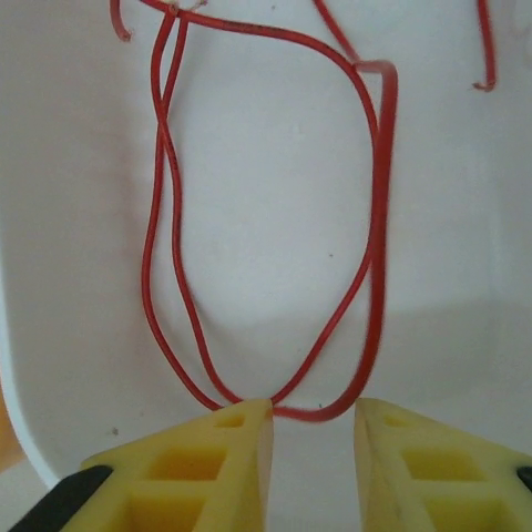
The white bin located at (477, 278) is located 8.2 cm from the end effector's fingertips.
